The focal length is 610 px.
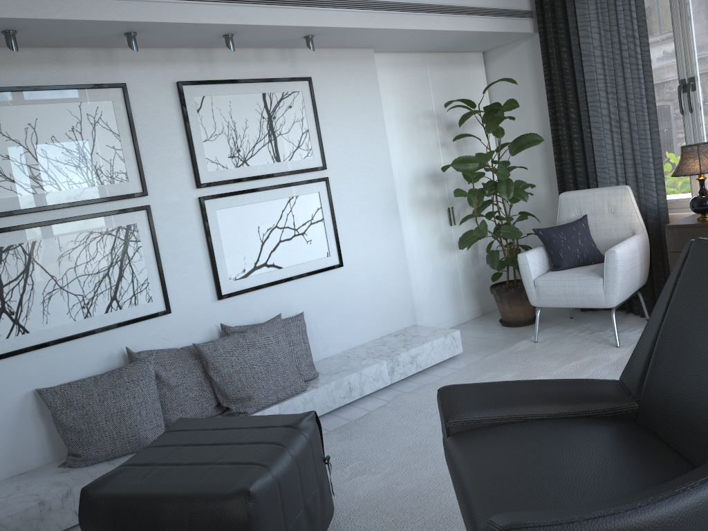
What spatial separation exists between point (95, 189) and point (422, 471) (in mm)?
1826

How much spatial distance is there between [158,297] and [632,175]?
2777 millimetres

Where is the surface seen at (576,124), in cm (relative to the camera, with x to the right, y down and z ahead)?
(142, -74, 392)

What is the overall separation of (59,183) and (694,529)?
2.54 metres

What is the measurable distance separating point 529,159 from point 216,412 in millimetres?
2827

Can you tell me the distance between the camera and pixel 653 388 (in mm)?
1604

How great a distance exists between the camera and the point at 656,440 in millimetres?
1540

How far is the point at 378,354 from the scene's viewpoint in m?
3.37

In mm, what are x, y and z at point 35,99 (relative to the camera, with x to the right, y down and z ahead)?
(-1340, -597, 2579)

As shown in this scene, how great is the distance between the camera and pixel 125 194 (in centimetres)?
279

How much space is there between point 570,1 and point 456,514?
315 cm

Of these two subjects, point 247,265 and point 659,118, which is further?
point 659,118

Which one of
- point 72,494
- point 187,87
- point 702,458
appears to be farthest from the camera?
point 187,87

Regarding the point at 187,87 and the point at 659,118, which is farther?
the point at 659,118

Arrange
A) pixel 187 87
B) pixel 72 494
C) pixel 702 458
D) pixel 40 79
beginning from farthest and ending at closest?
pixel 187 87, pixel 40 79, pixel 72 494, pixel 702 458

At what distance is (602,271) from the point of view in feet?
11.1

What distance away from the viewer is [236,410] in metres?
2.74

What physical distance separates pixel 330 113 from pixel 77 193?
4.84 feet

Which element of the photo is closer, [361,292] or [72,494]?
[72,494]

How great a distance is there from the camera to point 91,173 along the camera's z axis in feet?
8.89

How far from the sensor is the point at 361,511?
81.6 inches

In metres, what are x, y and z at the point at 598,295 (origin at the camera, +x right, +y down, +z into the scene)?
(1.32, 0.29, 3.30)

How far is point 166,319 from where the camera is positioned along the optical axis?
2.92 m
